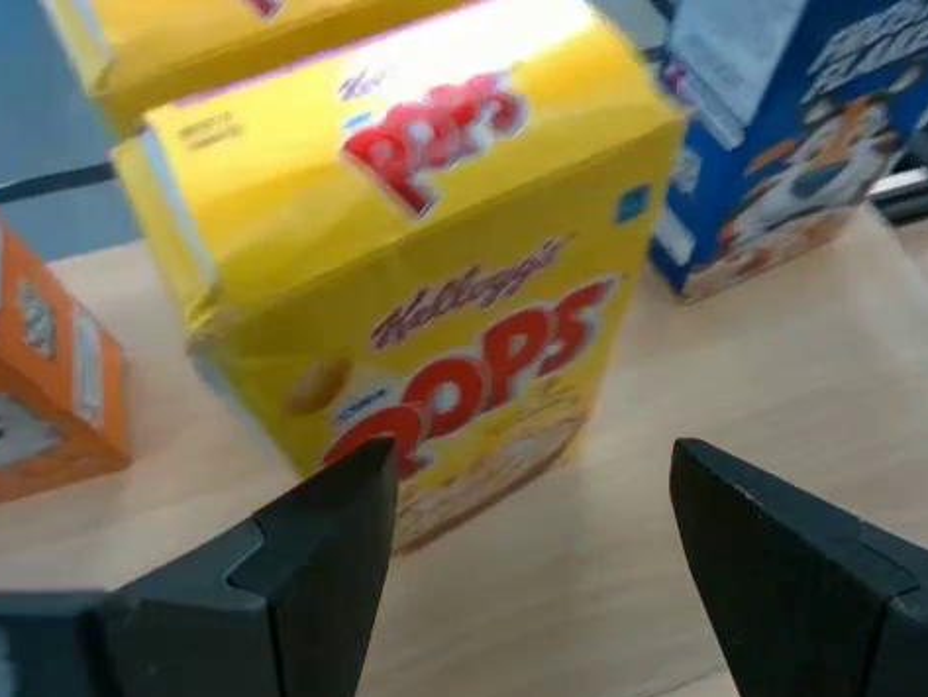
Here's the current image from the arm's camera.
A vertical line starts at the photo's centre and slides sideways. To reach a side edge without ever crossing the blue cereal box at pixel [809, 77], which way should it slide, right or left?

left

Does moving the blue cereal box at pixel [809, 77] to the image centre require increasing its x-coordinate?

no

